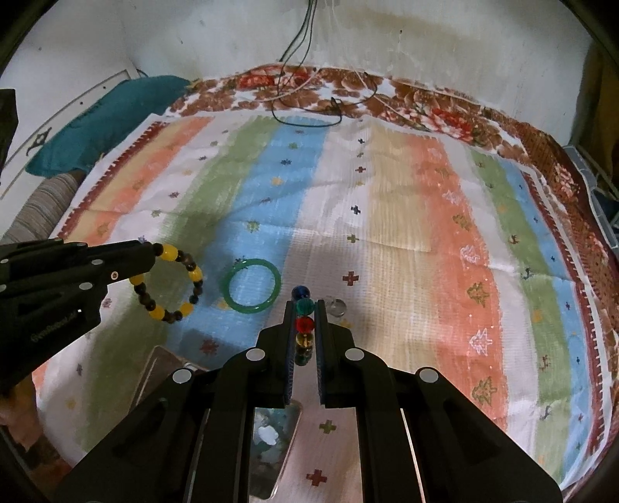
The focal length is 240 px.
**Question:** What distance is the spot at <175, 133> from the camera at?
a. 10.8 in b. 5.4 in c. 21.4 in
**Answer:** c

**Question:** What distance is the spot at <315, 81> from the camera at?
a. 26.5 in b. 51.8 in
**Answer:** a

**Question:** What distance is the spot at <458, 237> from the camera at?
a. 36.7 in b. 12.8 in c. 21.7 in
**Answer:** b

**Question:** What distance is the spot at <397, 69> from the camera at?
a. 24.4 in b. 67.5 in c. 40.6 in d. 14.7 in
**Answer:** a

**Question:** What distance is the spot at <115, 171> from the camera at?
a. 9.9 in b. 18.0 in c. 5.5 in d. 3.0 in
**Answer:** b

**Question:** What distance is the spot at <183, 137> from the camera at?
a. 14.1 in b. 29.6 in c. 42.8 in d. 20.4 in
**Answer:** d

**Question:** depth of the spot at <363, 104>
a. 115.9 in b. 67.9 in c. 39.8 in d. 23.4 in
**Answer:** d

